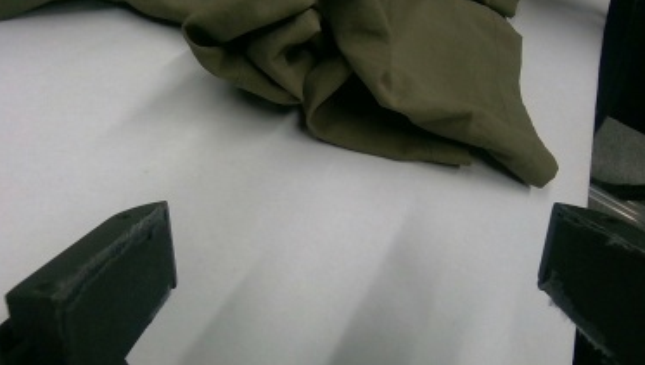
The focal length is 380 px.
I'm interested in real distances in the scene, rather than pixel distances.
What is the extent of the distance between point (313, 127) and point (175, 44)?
9.0cm

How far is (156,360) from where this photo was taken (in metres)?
0.111

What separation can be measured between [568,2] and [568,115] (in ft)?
0.617

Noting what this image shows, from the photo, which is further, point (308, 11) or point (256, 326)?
point (308, 11)

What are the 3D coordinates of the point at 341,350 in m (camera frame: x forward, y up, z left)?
(0.125, -0.056, -0.006)

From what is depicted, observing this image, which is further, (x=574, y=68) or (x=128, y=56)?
(x=574, y=68)

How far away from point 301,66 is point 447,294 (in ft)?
0.378

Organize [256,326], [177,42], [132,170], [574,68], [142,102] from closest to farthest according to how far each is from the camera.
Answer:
[256,326] < [132,170] < [142,102] < [177,42] < [574,68]

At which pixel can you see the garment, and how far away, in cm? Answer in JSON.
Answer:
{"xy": [407, 61], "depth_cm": 21.5}

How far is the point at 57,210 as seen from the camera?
0.131 meters

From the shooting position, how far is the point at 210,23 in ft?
0.489

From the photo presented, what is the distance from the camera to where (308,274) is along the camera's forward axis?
0.138m

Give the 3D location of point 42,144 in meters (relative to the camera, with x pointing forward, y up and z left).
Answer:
(0.145, 0.015, 0.109)

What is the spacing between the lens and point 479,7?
278 millimetres

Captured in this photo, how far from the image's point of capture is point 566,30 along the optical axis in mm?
320

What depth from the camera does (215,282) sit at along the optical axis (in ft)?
0.422

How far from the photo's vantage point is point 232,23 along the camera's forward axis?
14.8 cm

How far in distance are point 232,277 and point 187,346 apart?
2.6cm
